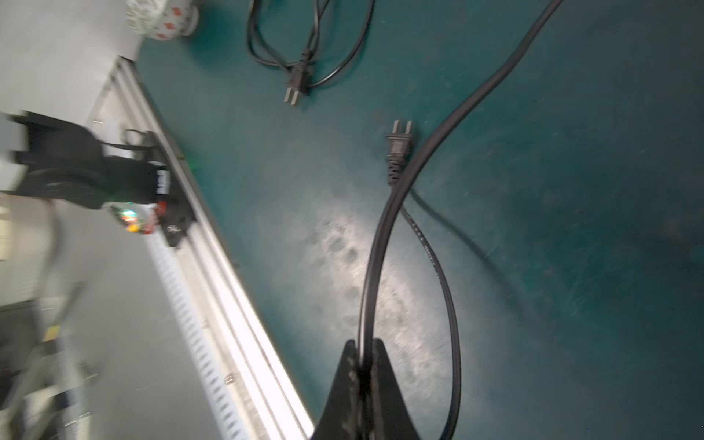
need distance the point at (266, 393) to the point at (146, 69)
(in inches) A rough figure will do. Approx. 23 inches
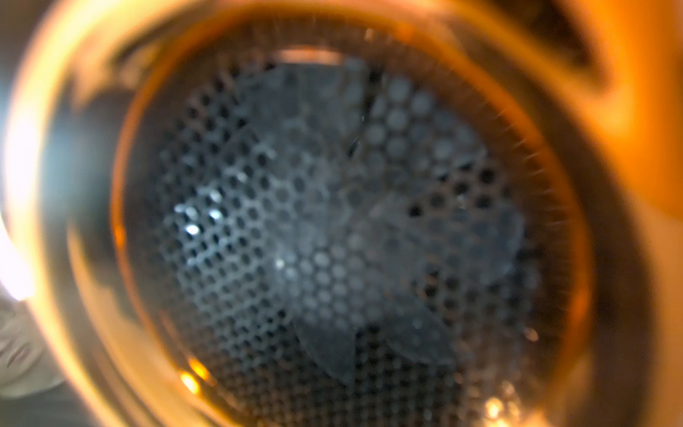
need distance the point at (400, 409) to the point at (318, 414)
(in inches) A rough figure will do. Approx. 1 inch
